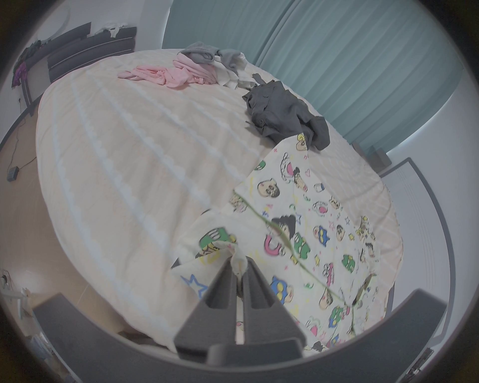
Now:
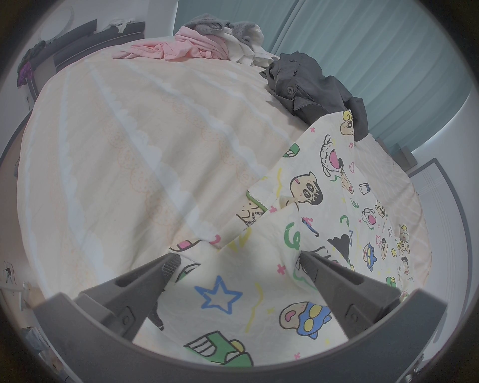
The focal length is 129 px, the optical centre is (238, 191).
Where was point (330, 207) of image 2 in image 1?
[284, 199]
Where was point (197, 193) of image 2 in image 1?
[207, 192]
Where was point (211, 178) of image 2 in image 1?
[214, 184]
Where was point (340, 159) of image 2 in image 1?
[297, 168]
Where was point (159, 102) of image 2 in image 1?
[173, 133]
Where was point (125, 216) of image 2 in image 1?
[170, 204]
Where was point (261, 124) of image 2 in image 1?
[240, 148]
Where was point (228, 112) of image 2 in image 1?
[219, 140]
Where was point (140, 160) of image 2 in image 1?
[173, 174]
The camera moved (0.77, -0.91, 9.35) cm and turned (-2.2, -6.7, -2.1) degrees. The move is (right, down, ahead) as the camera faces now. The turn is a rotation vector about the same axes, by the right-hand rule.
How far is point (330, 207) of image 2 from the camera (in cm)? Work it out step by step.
In image 1: (284, 199)
Lens distortion: too large to triangulate
Depth ≈ 12.0 cm
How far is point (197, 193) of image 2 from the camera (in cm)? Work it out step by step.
In image 1: (207, 192)
Lens distortion: small
Without the rotation = (207, 192) rotated by (2.2, 6.7, 2.1) degrees = (223, 186)
Disparity in x = 223 − 197 = 26 px
Pixels from centre = 223 − 238 = -15 px
Depth = (focal length × move right − pixels from centre × move ahead) / disparity = (129 × 0.77 − (-15) × 9.35) / 26 = (99.33 − (-140.25)) / 26 = 239.58 / 26 = 9.2 cm
